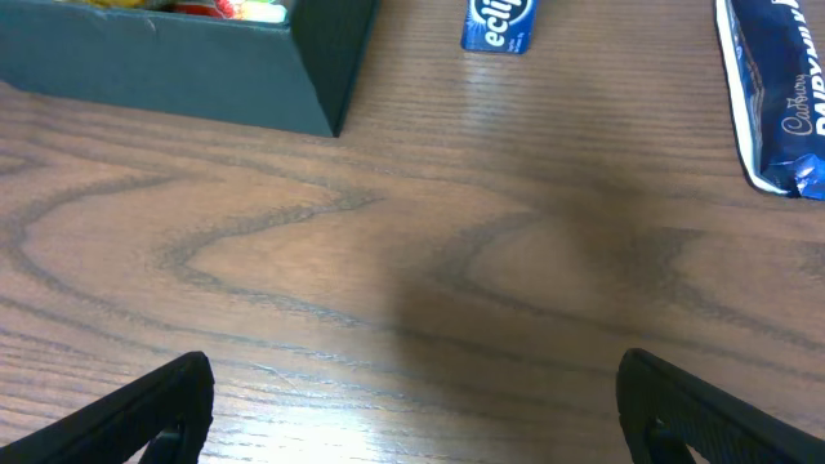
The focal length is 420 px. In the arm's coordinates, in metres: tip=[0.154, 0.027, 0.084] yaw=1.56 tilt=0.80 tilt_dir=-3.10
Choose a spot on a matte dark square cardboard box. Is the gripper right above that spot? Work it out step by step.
Matte dark square cardboard box: at (264, 75)
Where the gripper would land: (421, 387)
Gap right in the picture ≈ -0.068 m
Gap up in the picture ≈ 0.131 m
Picture right, in the arm's axes = (cos(yaw), sin(yaw)) = (cos(1.56), sin(1.56)) = (0.011, 1.000)
Picture up, in the arm's axes = (-sin(yaw), cos(yaw)) = (-1.000, 0.011)
Move = gap right × picture right + gap up × picture up = -0.068 × (0.011, 1.000) + 0.131 × (-1.000, 0.011) = (-0.132, -0.067) m
Goal = tip + move = (0.154, 0.027) + (-0.132, -0.067) = (0.022, -0.040) m
Distance to move = √((-0.132)² + (-0.067)²) = 0.148 m
Lined up (within 0.02 m)? 0.148 ≥ 0.02, so no
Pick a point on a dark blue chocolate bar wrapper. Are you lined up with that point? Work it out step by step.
Dark blue chocolate bar wrapper: at (768, 50)
Where the gripper would land: (421, 387)
Gap right in the picture ≈ 0.179 m
Gap up in the picture ≈ 0.161 m
Picture right, in the arm's axes = (cos(yaw), sin(yaw)) = (cos(1.56), sin(1.56)) = (0.011, 1.000)
Picture up, in the arm's axes = (-sin(yaw), cos(yaw)) = (-1.000, 0.011)
Move = gap right × picture right + gap up × picture up = 0.179 × (0.011, 1.000) + 0.161 × (-1.000, 0.011) = (-0.159, 0.181) m
Goal = tip + move = (0.154, 0.027) + (-0.159, 0.181) = (-0.005, 0.208) m
Distance to move = √((-0.159)² + 0.181²) = 0.241 m
Lined up (within 0.02 m)? 0.241 ≥ 0.02, so no
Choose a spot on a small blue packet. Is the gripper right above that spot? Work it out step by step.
Small blue packet: at (499, 21)
Where the gripper would land: (421, 387)
Gap right in the picture ≈ 0.044 m
Gap up in the picture ≈ 0.184 m
Picture right, in the arm's axes = (cos(yaw), sin(yaw)) = (cos(1.56), sin(1.56)) = (0.011, 1.000)
Picture up, in the arm's axes = (-sin(yaw), cos(yaw)) = (-1.000, 0.011)
Move = gap right × picture right + gap up × picture up = 0.044 × (0.011, 1.000) + 0.184 × (-1.000, 0.011) = (-0.184, 0.046) m
Goal = tip + move = (0.154, 0.027) + (-0.184, 0.046) = (-0.030, 0.073) m
Distance to move = √((-0.184)² + 0.046²) = 0.190 m
Lined up (within 0.02 m)? 0.190 ≥ 0.02, so no
